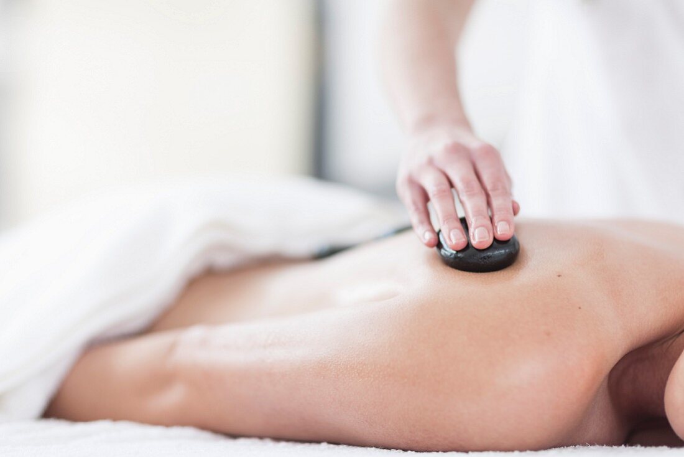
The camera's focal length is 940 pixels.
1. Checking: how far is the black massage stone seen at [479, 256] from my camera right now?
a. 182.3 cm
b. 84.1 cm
b.
